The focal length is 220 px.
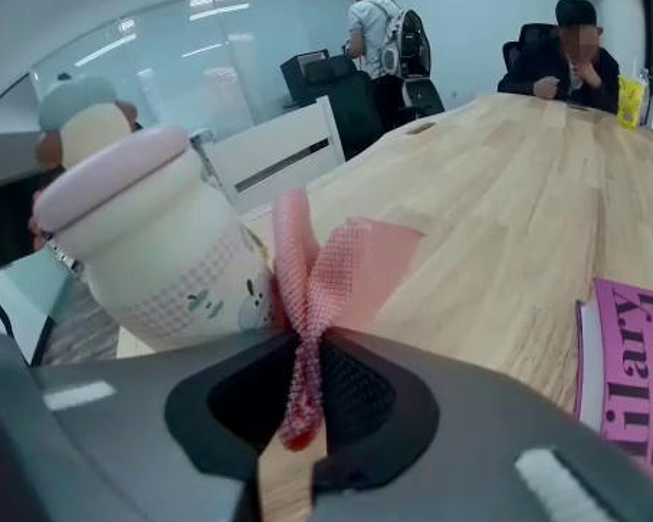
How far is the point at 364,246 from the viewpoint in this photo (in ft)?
0.34

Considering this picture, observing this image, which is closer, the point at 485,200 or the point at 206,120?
the point at 485,200

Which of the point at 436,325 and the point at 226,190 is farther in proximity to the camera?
the point at 226,190

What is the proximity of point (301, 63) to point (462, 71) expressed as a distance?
7.249 feet

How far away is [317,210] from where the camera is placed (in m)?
0.30

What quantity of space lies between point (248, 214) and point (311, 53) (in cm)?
249.7

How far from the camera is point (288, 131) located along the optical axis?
46.5cm

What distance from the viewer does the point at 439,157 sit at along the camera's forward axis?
32.8cm

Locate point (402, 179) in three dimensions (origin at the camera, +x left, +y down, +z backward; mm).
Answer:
(-117, -121, -305)

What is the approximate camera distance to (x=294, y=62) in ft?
5.38

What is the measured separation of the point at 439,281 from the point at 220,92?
289.5 centimetres

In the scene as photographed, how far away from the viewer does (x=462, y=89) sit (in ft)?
7.05

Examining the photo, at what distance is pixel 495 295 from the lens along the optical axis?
0.507 ft

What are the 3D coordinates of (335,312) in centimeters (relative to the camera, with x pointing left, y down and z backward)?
(-0.5, 2.5, -10.4)

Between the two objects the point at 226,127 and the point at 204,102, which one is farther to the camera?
the point at 226,127

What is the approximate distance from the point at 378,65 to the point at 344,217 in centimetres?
144.9

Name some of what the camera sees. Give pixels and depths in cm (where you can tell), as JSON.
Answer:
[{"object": "pink cloth", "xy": [314, 278], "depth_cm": 10.7}, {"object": "drink container", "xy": [157, 236]}]

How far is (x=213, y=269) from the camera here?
73 millimetres
